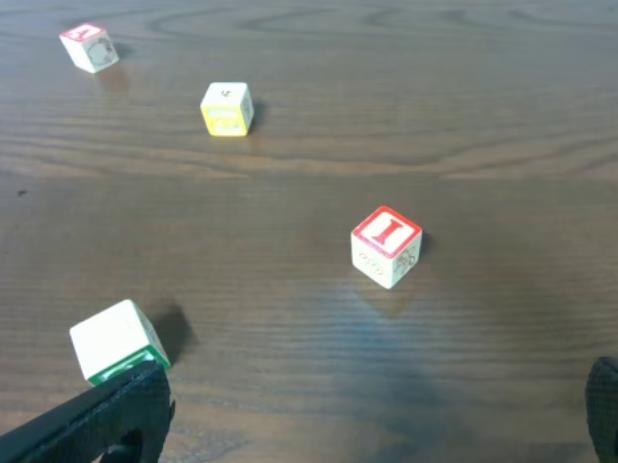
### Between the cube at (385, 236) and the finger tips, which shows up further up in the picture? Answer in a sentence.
In the picture, the cube at (385, 236) appears further up.

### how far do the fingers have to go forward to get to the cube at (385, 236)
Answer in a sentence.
In the pointing direction, the distance still to close between the jaws and the cube at (385, 236) is 5.8 inches.

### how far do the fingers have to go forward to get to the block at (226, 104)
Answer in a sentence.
In the pointing direction, the distance still to close between the jaws and the block at (226, 104) is 10.4 inches.

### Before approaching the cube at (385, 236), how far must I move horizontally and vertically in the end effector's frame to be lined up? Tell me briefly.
Go 0.3 inches right and 1.1 inches down.

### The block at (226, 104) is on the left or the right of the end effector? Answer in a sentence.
Horizontally, the block at (226, 104) is offset from the gripper to the left.

